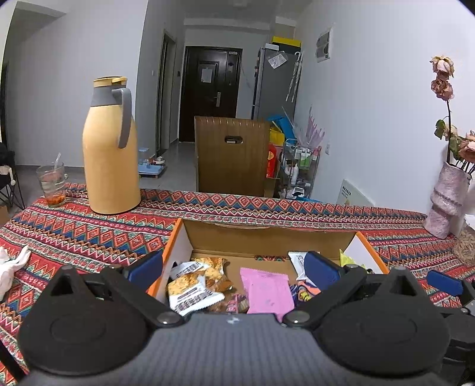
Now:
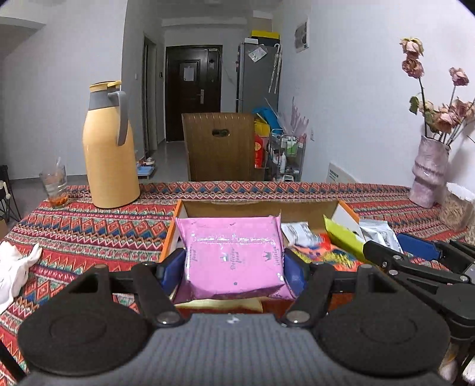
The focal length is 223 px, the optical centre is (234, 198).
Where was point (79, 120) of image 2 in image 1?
hidden
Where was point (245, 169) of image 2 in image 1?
[256, 178]
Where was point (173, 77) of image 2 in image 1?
[190, 77]
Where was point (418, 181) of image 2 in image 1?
[435, 210]
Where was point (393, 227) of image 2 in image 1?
[408, 261]
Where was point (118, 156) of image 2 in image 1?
[118, 160]
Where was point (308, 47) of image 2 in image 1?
[329, 57]
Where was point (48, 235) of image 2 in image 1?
[38, 237]
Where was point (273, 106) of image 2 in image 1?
[289, 115]
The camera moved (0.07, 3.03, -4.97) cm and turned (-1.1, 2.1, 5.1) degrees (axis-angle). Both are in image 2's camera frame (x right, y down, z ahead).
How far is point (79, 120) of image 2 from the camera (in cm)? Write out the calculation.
Match in image 1: hidden, so can't triangulate
Estimated depth ≈ 223.6 cm
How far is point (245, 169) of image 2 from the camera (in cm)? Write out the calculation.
Match in image 1: (256, 178)
Lens distortion: small
Corrected for the turn = (256, 178) rotated by (1.1, -2.1, -5.1) degrees = (246, 172)
Parallax in y = 172 - 169 = 3 px, too small to triangulate
Estimated depth ≈ 124.6 cm
